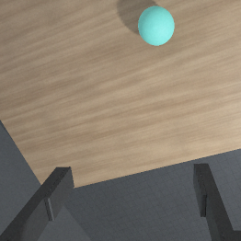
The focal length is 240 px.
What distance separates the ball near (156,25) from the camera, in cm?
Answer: 24.6 centimetres
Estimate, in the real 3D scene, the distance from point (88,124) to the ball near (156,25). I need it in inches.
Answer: 6.8 inches
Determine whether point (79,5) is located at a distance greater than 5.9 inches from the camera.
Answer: Yes
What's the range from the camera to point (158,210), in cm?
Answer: 38.6 centimetres
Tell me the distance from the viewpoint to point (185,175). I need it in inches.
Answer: 13.7 inches
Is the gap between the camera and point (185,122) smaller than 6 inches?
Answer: No
